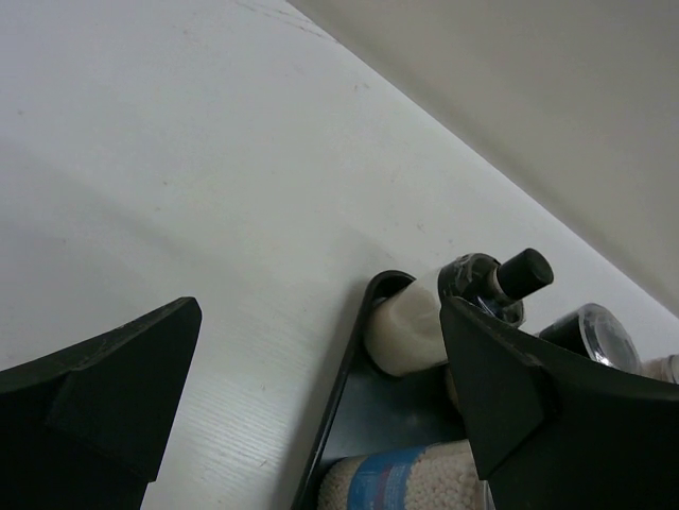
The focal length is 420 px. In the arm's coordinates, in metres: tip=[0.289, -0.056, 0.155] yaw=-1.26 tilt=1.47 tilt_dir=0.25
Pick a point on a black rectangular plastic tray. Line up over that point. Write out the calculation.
Black rectangular plastic tray: pixel (378, 411)
Going straight down, the gripper lands at: (201, 396)
Gap right in the image ≈ 0.131 m
Gap up in the image ≈ 0.007 m, ignoring height (the point only appears below the landing spot because of the viewpoint)
Image right, in the arm's axes = (cos(yaw), sin(yaw)) = (cos(-1.26), sin(-1.26)) = (0.306, -0.952)
Image up, in the arm's axes = (-sin(yaw), cos(yaw)) = (0.952, 0.306)
Move = gap right × image right + gap up × image up = 0.131 × (0.306, -0.952) + 0.007 × (0.952, 0.306) = (0.047, -0.123) m
New position = tip + move = (0.289, -0.056) + (0.047, -0.123) = (0.336, -0.179) m
Distance to move = √(0.047² + (-0.123)²) = 0.132 m
Lined up before the move (within 0.02 m)? 0.132 ≥ 0.02, so no
